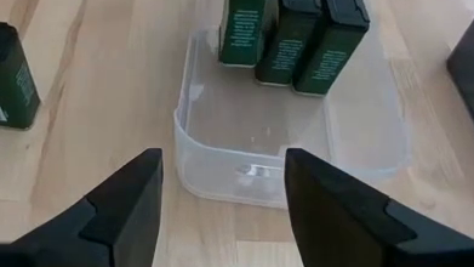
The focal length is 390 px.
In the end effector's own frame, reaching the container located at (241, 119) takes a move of 0.035 metres right, 0.078 metres down and 0.202 metres forward.
